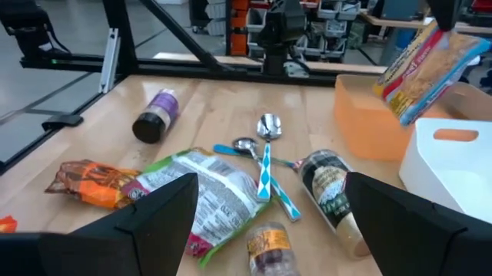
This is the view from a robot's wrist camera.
Suppose the packet at pixel (429,65) gets nudged to the left in the picture; would it end up more centred?
yes
Which vertical edge of the frame is the closest one to the bin at pixel (369,123), right or left?
right
